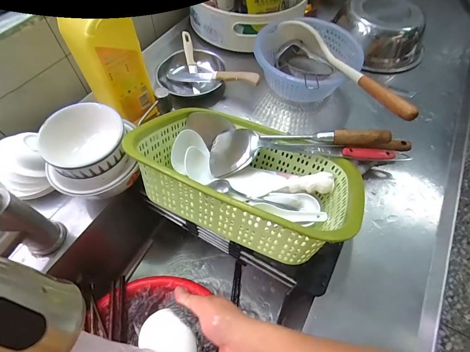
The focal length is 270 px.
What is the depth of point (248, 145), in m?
0.454
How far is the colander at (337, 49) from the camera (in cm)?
57.8
